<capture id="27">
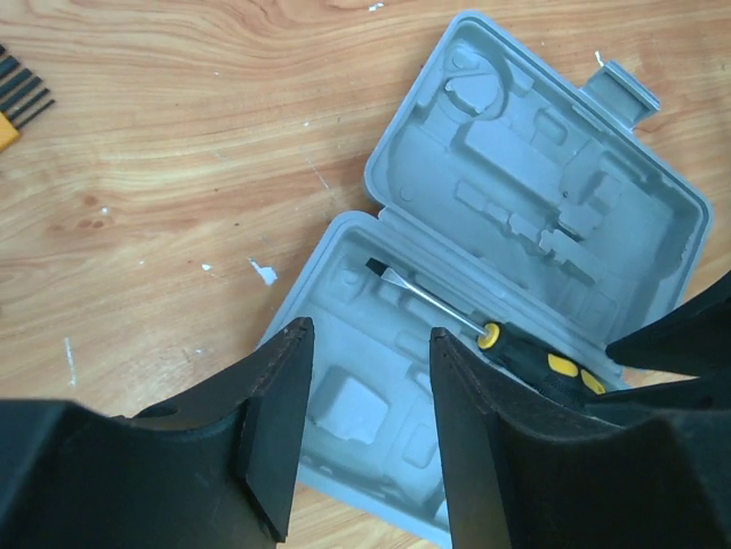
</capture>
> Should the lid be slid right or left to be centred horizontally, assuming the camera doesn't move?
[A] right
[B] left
[B] left
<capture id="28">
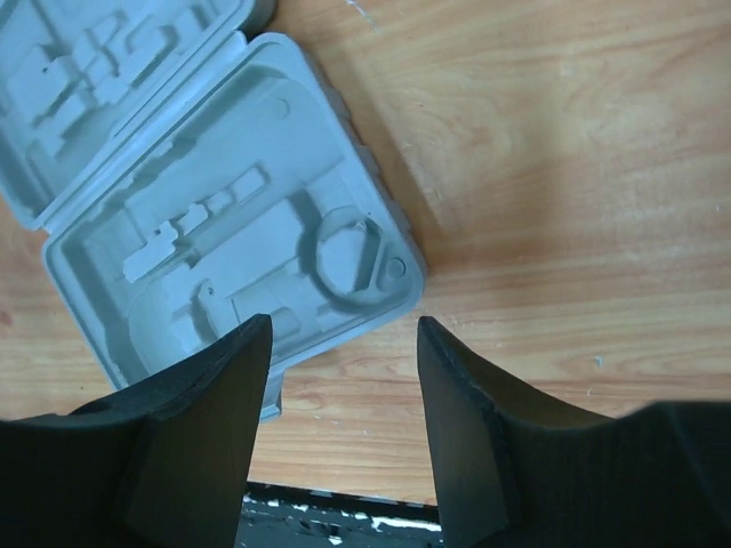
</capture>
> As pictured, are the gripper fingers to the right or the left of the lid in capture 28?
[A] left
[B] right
[B] right
